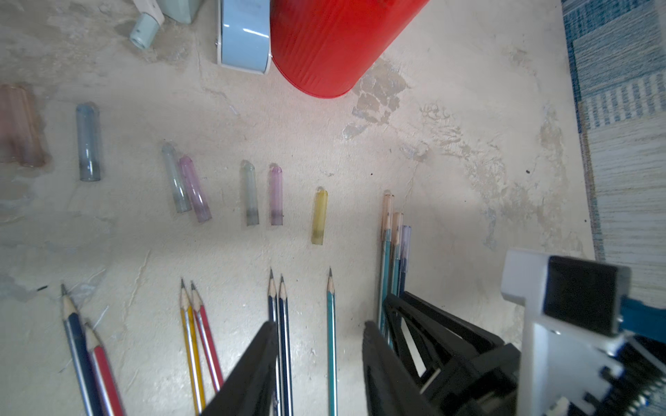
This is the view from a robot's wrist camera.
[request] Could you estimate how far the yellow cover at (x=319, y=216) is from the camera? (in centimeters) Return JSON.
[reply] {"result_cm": 22.0}
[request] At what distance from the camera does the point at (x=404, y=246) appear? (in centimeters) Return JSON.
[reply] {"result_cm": 25.7}
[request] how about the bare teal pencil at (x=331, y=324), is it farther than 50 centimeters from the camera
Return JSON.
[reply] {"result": false}
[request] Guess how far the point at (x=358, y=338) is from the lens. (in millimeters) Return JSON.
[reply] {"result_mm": 224}
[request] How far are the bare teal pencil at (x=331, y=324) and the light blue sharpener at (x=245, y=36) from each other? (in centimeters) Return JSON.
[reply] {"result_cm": 23.0}
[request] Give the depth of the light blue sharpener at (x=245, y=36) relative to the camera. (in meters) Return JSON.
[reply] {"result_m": 0.166}
